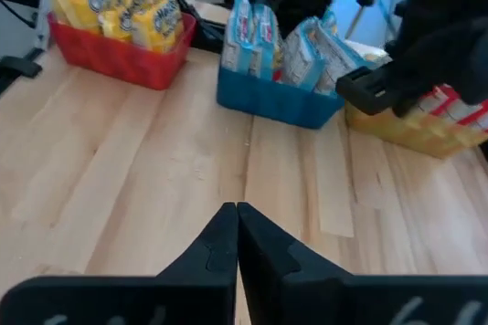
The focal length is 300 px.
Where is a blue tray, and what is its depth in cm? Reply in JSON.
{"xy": [279, 101], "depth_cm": 41.2}
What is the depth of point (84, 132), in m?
0.370
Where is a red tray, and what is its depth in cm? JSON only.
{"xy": [104, 55], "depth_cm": 41.3}
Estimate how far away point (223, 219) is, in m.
0.089
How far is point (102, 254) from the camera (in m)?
0.284
